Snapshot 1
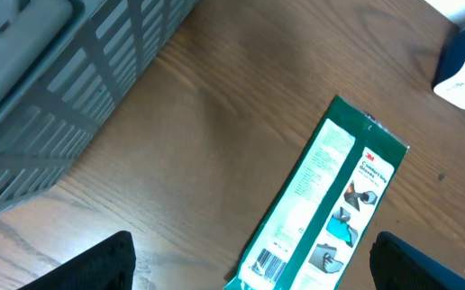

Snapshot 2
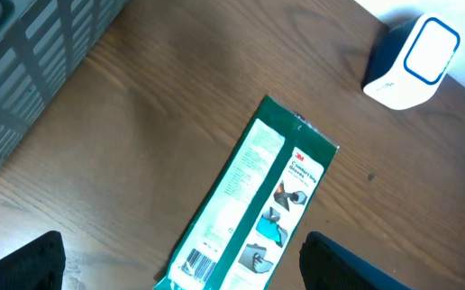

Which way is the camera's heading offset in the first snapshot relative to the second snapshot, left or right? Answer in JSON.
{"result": "left"}
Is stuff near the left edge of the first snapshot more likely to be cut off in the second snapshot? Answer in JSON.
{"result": "yes"}
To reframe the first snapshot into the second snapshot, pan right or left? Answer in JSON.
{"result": "right"}
